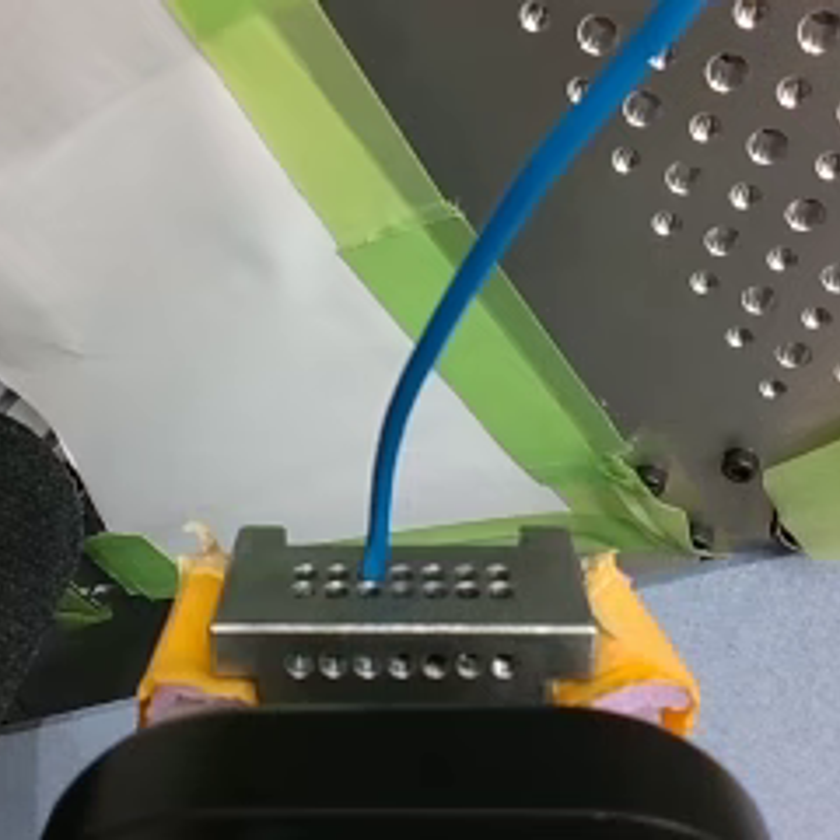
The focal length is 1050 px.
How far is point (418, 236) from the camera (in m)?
0.291
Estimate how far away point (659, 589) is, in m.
0.360
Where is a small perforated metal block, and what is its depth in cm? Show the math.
Position in the image: (456, 631)
Edge pixels: (215, 616), (589, 616)
Size in pixels = 589 − 215 = 374 px
Physical size ≈ 4.1 cm
Distance from the camera = focal length × physical size ÷ size in pixels = 1050 × 4.1 ÷ 374 = 11.5 cm
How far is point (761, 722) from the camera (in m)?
0.383
